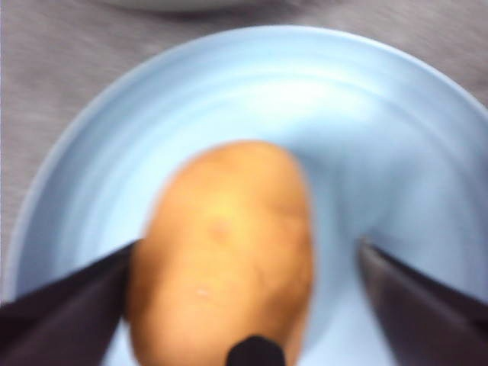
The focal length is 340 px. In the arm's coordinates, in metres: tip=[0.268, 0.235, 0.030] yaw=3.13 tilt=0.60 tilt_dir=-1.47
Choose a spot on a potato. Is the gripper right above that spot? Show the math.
Potato: pixel (223, 268)
Spot straight below the gripper: (249, 248)
Offset right in the picture ≈ -0.004 m
Offset up in the picture ≈ -0.007 m
Picture right, in the arm's axes = (cos(yaw), sin(yaw)) = (cos(3.13), sin(3.13)) = (-1.000, 0.012)
Picture up, in the arm's axes = (-sin(yaw), cos(yaw)) = (-0.012, -1.000)
Move = offset right × picture right + offset up × picture up = -0.004 × (-1.000, 0.012) + (-0.007) × (-0.012, -1.000) = (0.004, 0.007) m
New position = tip + move = (0.268, 0.235) + (0.004, 0.007) = (0.272, 0.242) m
Length of the move = √(0.004² + 0.007²) = 0.008 m
Lined up (within 0.02 m)? 0.008 < 0.02, so yes
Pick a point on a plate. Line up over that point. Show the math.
Plate: pixel (386, 137)
Spot straight below the gripper: (249, 248)
Offset right in the picture ≈ 0.057 m
Offset up in the picture ≈ 0.048 m
Picture right, in the arm's axes = (cos(yaw), sin(yaw)) = (cos(3.13), sin(3.13)) = (-1.000, 0.012)
Picture up, in the arm's axes = (-sin(yaw), cos(yaw)) = (-0.012, -1.000)
Move = offset right × picture right + offset up × picture up = 0.057 × (-1.000, 0.012) + 0.048 × (-0.012, -1.000) = (-0.058, -0.047) m
New position = tip + move = (0.268, 0.235) + (-0.058, -0.047) = (0.210, 0.188) m
Length of the move = √((-0.058)² + (-0.047)²) = 0.075 m
Lined up before moving (within 0.02 m)? 0.075 ≥ 0.02, so no
